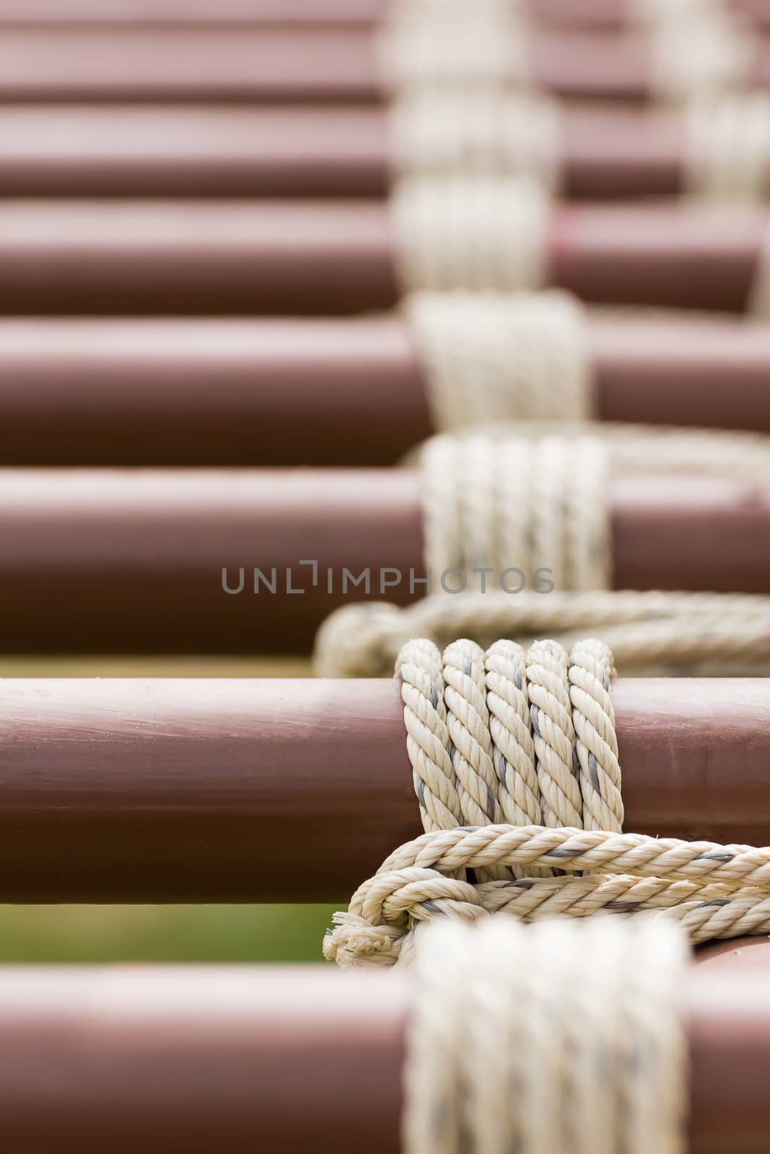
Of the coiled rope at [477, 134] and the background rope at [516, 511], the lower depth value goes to the background rope.
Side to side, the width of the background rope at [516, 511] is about 5.2 cm.
